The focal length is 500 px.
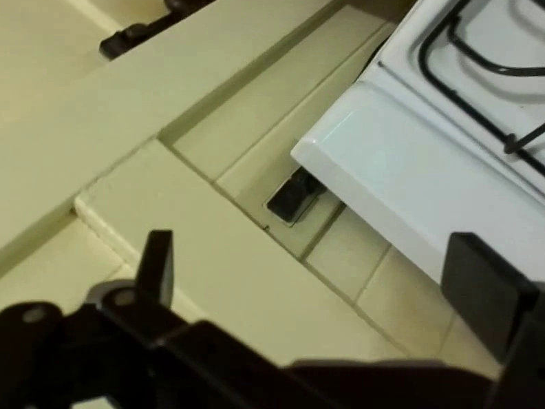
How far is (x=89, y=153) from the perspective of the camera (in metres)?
0.413

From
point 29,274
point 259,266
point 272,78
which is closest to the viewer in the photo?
point 29,274

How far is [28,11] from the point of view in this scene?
623 millimetres

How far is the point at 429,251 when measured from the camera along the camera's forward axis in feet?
1.444

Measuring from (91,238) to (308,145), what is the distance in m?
0.201

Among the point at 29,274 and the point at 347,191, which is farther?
the point at 347,191

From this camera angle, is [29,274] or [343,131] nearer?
[29,274]

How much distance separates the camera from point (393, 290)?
470 millimetres

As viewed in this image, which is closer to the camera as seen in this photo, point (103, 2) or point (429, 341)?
point (429, 341)

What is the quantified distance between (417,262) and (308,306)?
0.109 m

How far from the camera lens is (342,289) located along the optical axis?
0.452 m

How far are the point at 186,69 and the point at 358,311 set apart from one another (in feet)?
0.947

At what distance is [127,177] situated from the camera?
41.3 centimetres

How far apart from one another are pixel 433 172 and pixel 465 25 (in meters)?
0.123

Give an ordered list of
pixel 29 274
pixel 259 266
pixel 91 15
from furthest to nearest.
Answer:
pixel 91 15 > pixel 259 266 > pixel 29 274

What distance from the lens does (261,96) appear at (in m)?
0.557

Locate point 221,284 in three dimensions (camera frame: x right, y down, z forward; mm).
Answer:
(-40, 63, 393)

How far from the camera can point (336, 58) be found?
643mm

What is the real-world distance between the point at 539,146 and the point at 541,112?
0.029 m

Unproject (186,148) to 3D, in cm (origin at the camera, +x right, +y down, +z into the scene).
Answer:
(-8.3, -5.4, 47.8)

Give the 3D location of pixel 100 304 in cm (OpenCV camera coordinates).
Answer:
(-3.9, 2.3, 11.1)

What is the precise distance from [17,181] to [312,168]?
0.818 feet

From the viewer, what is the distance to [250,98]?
551 mm
